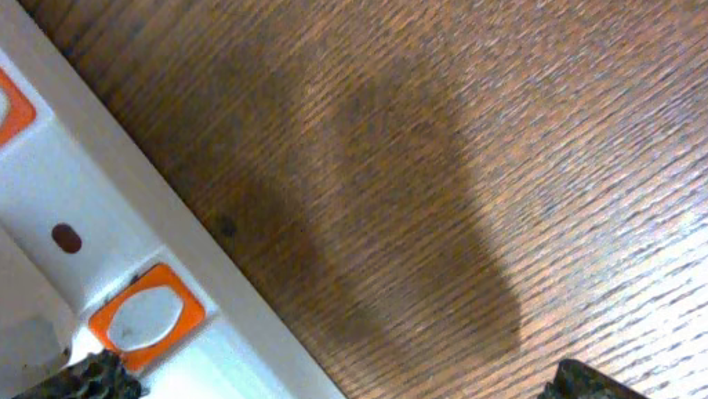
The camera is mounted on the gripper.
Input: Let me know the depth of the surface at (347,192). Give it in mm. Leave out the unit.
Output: 110
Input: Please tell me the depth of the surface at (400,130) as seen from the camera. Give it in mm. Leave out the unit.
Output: 104
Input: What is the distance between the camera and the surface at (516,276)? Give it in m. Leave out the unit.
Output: 0.108
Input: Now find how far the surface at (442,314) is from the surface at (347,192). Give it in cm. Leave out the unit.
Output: 3.9
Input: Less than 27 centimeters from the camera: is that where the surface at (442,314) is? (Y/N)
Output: Y.
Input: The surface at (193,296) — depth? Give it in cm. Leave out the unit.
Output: 9.8
